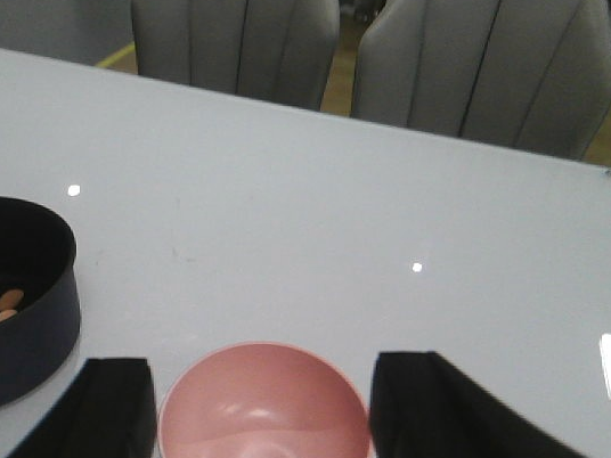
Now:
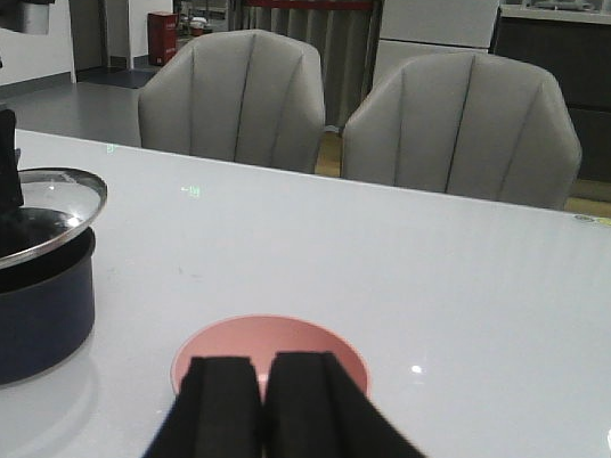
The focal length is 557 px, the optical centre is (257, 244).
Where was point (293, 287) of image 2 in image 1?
[296, 272]
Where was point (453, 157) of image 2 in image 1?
[479, 75]
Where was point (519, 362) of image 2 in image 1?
[535, 370]
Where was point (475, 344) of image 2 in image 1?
[490, 347]
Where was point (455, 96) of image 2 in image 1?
[486, 3]
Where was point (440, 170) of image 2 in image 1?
[464, 89]
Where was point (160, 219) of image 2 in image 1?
[153, 178]
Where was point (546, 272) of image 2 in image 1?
[573, 245]
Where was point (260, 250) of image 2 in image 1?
[261, 220]
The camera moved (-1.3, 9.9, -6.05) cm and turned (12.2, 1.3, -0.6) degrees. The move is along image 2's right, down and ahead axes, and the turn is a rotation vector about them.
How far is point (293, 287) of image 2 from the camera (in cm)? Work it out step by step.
In image 1: (296, 272)
Lens distortion: small
Corrected for the turn = (296, 272) rotated by (-12.2, -1.3, 0.6) degrees = (283, 394)
Disparity in y = 394 − 287 = 107 px
Pixels from centre = 394 − 244 = 150 px
Depth = (focal length × move down − pixels from centre × move ahead) / disparity = (557 × 9.9 − 150 × (-6.05)) / 107 = (5514.3 − (-907.5)) / 107 = 6421.8 / 107 = 60.0 cm
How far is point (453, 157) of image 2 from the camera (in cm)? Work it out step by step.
In image 1: (479, 75)
Lens distortion: small
Corrected for the turn = (479, 75) rotated by (-12.2, -1.3, 0.6) degrees = (457, 201)
Disparity in y = 201 − 157 = 44 px
Pixels from centre = 201 − 244 = -43 px
Depth = (focal length × move down − pixels from centre × move ahead) / disparity = (557 × 9.9 − (-43) × (-6.05)) / 44 = (5514.3 − 260.15) / 44 = 5254.15 / 44 = 119.4 cm
